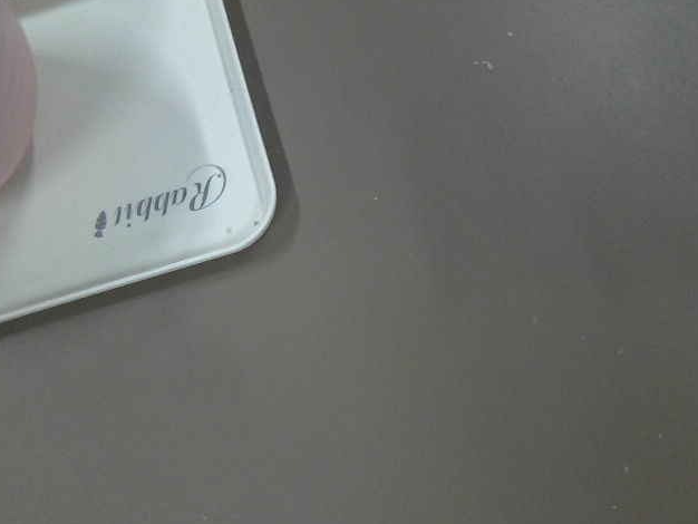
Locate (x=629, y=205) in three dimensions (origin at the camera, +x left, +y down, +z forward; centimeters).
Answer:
(-15.6, -3.1, 28.9)

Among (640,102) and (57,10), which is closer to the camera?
(640,102)

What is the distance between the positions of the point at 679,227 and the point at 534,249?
0.259ft

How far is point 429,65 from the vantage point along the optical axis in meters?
0.318

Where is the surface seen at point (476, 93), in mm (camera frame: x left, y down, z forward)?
(-76, -101, 311)

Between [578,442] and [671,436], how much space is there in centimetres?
4.7

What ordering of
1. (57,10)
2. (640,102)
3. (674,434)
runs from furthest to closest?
1. (57,10)
2. (640,102)
3. (674,434)

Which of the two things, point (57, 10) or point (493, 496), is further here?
point (57, 10)

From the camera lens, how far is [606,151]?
297mm

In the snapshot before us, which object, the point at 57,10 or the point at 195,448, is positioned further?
the point at 57,10

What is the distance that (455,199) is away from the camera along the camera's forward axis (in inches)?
11.78

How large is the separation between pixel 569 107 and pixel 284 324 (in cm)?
20.8

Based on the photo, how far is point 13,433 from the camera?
0.296 metres

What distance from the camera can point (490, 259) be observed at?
0.953 ft

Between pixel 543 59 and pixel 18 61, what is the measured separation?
297mm

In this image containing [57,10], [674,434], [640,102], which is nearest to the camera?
[674,434]

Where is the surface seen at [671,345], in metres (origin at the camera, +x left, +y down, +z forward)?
(-0.170, 0.044, 0.273)

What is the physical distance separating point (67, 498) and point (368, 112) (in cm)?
28.1

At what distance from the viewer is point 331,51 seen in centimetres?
32.6

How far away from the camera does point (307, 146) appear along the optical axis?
1.030ft

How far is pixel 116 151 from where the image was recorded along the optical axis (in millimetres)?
316

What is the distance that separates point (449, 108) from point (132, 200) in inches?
7.75

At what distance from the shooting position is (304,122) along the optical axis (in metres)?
0.317
